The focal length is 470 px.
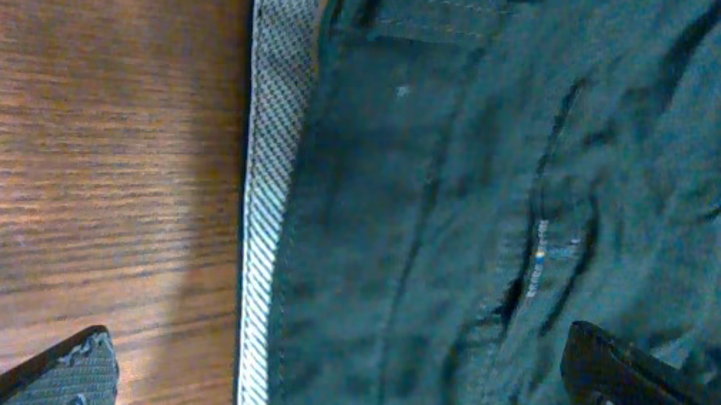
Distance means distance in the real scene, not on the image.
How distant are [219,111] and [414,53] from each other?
0.066m

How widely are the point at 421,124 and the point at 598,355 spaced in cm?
9.3

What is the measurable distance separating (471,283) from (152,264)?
120 mm

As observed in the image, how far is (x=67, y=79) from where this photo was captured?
0.100 meters

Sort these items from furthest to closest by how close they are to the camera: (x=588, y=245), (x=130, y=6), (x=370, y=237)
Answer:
(x=588, y=245)
(x=370, y=237)
(x=130, y=6)

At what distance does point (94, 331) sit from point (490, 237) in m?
0.143

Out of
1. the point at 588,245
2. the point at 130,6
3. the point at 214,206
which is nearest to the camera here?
the point at 130,6

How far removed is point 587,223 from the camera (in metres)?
0.223

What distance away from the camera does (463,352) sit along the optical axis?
19.1 cm

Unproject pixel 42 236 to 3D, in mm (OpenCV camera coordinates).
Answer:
(-74, 8, 105)

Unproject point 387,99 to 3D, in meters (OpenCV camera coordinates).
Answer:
(0.009, -0.033, 0.148)

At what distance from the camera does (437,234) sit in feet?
0.562

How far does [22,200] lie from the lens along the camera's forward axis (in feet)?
0.331

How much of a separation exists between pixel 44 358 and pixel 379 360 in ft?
0.375

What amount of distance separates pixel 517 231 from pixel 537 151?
0.034 meters

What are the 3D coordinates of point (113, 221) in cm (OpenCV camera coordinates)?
(-6.1, 0.5, 11.3)

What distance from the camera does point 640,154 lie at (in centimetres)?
23.7

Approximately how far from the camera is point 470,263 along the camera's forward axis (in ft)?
0.603

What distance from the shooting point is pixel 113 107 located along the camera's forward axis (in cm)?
10.7

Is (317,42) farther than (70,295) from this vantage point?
Yes

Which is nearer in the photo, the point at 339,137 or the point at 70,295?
the point at 70,295

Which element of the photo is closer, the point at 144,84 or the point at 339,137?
the point at 144,84

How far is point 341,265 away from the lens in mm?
153
